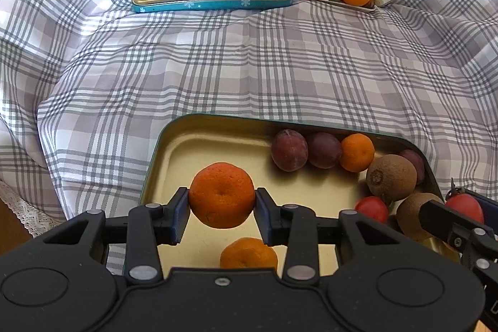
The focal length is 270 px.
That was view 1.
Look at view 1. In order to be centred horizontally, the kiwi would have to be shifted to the left.
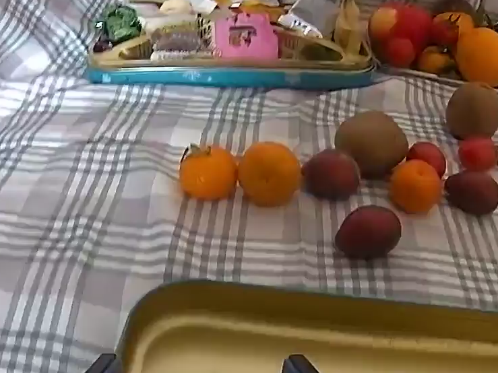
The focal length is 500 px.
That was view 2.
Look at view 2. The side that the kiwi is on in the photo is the right.
